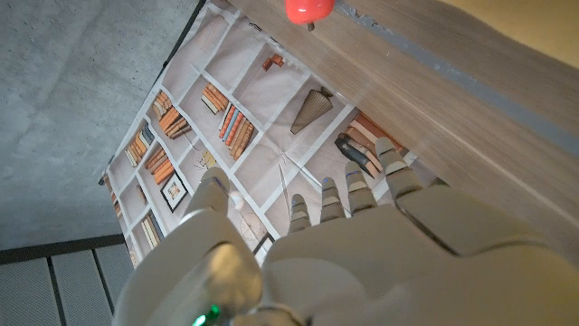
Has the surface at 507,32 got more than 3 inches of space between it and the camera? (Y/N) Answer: Y.
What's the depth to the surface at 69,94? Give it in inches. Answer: 29.2
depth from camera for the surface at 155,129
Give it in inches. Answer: 28.8
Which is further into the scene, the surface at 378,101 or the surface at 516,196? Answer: surface at 378,101
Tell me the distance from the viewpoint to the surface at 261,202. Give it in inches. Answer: 19.8
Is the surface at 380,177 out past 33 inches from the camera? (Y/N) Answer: N.
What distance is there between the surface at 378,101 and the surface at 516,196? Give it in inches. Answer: 8.8
